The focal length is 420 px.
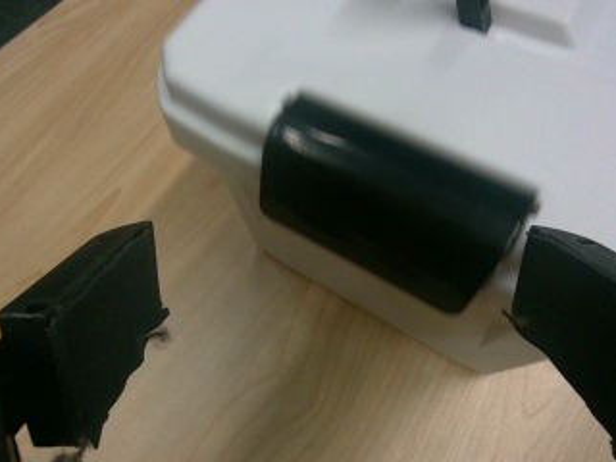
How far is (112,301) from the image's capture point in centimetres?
7.6

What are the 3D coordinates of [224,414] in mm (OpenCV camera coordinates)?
(-44, 97, 220)

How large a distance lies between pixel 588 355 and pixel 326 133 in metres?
0.076

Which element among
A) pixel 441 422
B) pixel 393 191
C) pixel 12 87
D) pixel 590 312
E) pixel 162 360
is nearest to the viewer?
pixel 590 312

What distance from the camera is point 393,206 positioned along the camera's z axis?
10.6 cm

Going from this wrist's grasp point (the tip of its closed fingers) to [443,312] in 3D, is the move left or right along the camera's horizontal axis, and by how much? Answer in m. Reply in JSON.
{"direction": "right", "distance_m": 0.030}

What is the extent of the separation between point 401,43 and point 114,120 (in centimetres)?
25.9

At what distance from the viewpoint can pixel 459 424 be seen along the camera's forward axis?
0.692ft

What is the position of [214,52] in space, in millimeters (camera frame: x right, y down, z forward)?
(-29, -55, 129)

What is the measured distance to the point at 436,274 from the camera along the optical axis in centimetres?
10.8

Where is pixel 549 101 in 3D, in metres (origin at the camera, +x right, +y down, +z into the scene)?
(0.065, -0.035, 0.113)

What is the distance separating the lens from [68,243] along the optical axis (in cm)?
27.0

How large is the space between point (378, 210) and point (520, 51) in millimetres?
66

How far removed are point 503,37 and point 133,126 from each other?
26.5 centimetres

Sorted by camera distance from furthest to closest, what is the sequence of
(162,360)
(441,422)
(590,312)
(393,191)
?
(162,360) → (441,422) → (393,191) → (590,312)

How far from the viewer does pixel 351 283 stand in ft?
0.685

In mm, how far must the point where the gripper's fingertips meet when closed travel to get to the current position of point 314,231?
12

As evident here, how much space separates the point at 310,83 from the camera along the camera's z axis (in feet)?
0.396

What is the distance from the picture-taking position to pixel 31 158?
303mm

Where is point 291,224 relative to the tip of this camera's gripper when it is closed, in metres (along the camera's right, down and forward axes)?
(-0.012, -0.010, 0.012)

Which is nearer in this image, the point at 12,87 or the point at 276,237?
the point at 276,237

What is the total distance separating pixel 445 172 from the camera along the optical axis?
105mm

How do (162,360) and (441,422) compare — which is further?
(162,360)

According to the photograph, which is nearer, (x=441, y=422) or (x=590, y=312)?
(x=590, y=312)

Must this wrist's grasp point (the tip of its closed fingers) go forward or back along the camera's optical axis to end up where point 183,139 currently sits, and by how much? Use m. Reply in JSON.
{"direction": "forward", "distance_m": 0.027}

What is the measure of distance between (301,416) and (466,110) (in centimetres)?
17.2
